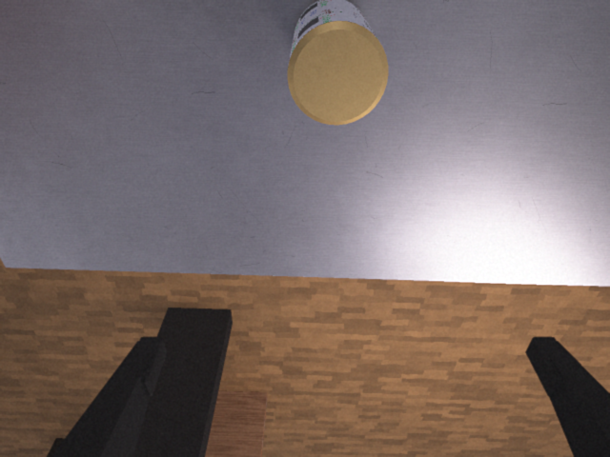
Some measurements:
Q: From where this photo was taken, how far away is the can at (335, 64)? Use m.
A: The depth at the can at (335, 64) is 0.256 m.
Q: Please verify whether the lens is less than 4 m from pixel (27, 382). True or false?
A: true
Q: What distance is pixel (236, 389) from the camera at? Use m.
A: The depth of pixel (236, 389) is 2.180 m.
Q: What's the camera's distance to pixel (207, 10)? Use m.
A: The distance between the lens and pixel (207, 10) is 0.348 m.
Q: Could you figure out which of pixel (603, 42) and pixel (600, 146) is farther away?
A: Seen from the camera, of pixel (603, 42) and pixel (600, 146) the further one is pixel (600, 146).
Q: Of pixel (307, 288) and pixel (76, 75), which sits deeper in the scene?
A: Looking at pixel (307, 288) and pixel (76, 75), the one further back is pixel (307, 288).
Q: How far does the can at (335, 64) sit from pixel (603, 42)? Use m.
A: A string stretched from pixel (603, 42) to the can at (335, 64) would measure 0.273 m.
